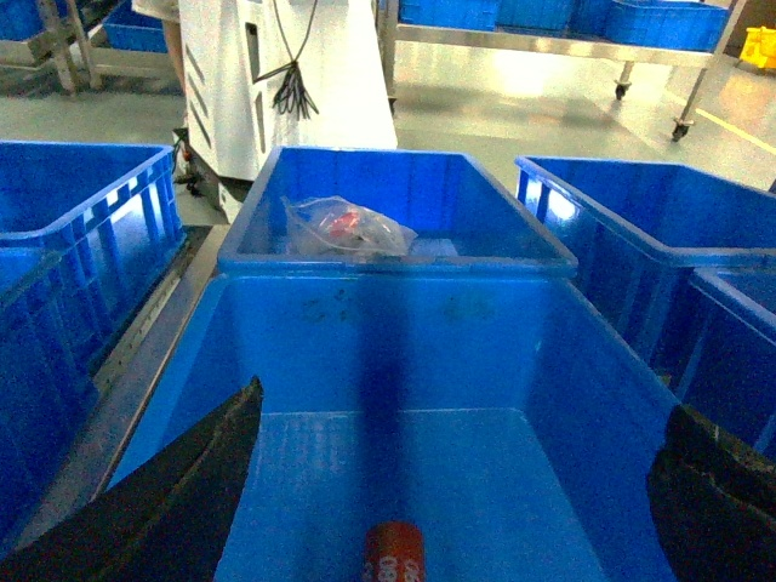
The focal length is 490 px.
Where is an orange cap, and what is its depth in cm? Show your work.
Location: (395, 555)
Endpoints: (364, 551), (423, 551)
Size in the image = 423 - 364 = 59 px
Actual size: about 4.1 cm
Distance from the camera = focal length * actual size / size in the image = 490 * 4.1 / 59 = 34.1 cm
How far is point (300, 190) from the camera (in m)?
0.869
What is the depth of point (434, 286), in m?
0.442
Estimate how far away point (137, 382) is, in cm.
51.2
